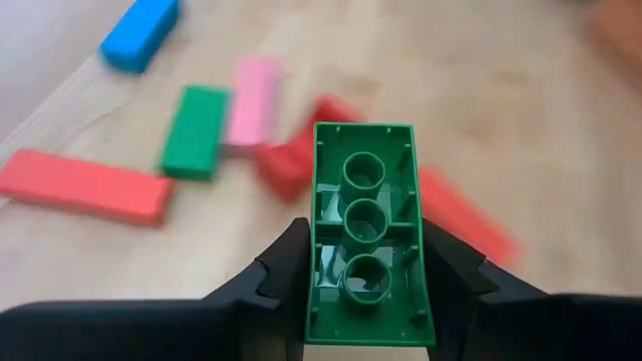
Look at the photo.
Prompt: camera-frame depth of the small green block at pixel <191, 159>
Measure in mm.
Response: 175 mm

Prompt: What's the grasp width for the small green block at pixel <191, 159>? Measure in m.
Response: 0.026 m

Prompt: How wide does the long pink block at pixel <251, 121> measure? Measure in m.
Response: 0.025 m

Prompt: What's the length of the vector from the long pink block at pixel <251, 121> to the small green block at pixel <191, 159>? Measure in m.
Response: 0.042 m

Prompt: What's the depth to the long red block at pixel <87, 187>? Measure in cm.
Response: 15.7 cm

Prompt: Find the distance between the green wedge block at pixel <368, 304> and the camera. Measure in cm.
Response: 7.8 cm

